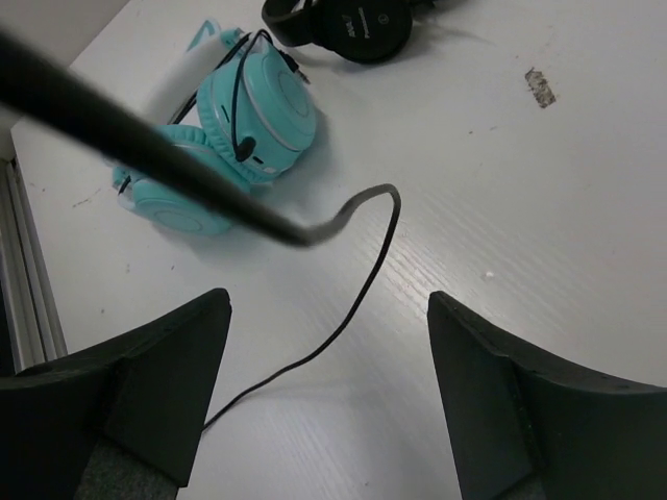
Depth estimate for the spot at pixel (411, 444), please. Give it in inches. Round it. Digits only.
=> 8
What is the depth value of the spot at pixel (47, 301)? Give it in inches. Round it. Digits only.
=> 15
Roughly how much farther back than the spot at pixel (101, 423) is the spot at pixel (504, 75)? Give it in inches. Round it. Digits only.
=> 7
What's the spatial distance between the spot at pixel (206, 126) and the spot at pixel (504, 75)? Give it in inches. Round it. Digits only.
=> 7
